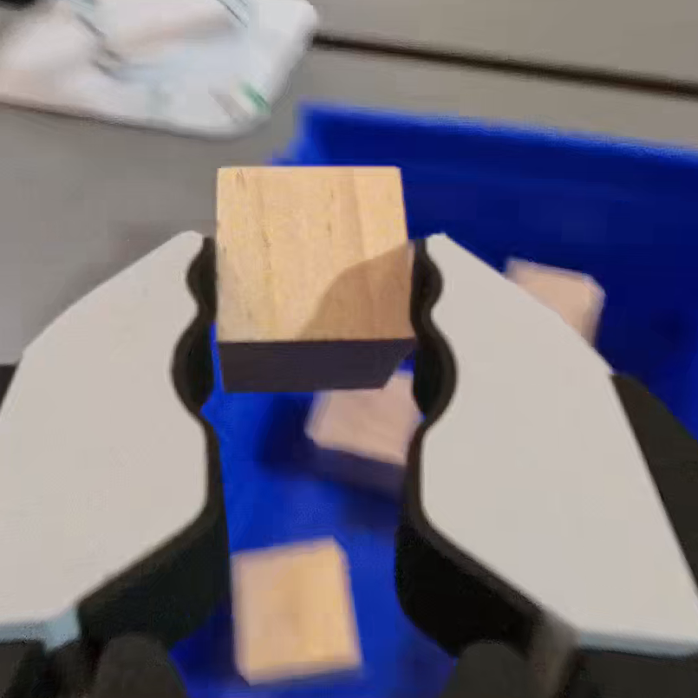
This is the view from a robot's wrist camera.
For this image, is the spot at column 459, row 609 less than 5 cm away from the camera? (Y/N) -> N.
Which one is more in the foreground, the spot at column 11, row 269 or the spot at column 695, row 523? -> spot at column 695, row 523
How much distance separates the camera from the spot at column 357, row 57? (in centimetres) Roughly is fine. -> 49
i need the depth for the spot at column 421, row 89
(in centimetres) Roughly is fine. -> 46
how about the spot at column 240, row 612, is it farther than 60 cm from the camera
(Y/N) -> N.
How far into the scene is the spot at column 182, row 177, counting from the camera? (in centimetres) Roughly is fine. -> 43
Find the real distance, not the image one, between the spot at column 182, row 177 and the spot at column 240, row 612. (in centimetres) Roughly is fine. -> 28
